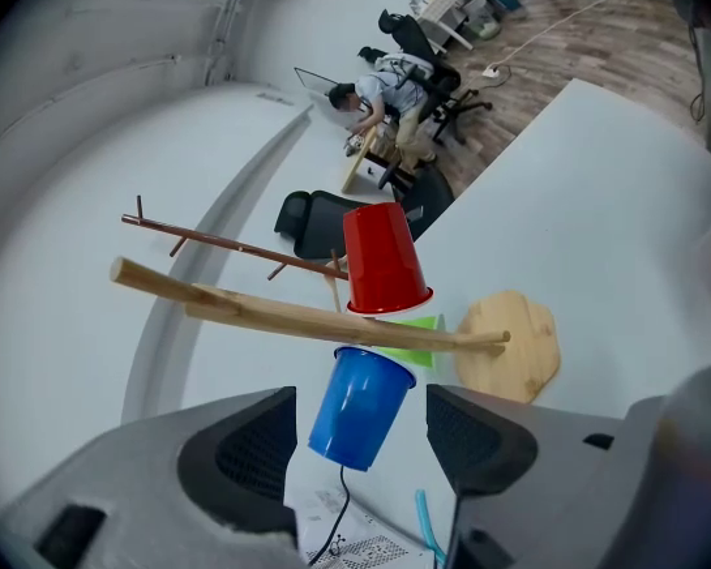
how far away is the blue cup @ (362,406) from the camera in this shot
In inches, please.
The blue cup @ (362,406) sits about 4.2 inches away.
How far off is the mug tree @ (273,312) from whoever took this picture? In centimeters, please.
Looks like 11.0 centimeters.
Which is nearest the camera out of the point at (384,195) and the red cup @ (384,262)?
the red cup @ (384,262)
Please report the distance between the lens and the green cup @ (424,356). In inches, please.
Its depth is about 7.8 inches.
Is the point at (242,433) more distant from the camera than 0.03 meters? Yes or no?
yes
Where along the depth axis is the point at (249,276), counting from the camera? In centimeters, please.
Somewhere near 91.5 centimeters.
